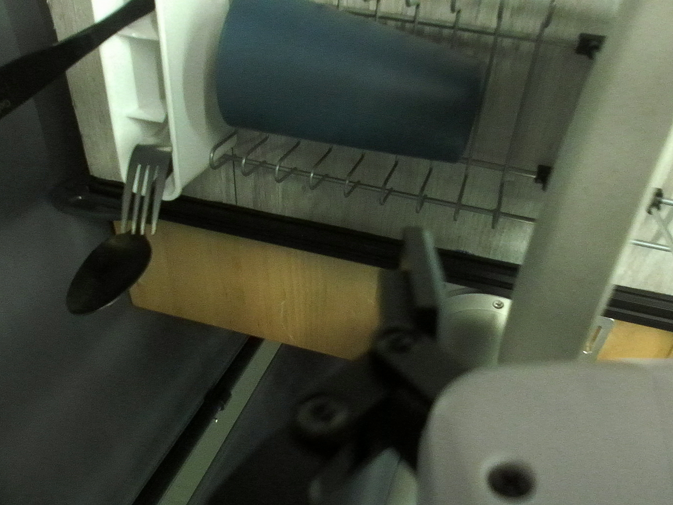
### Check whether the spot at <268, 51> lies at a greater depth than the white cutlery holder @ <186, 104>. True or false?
false

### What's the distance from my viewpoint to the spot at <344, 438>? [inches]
3.7 in

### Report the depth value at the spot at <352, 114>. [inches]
11.1 in

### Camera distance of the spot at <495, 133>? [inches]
14.3 in

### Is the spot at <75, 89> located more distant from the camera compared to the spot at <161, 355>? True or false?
false

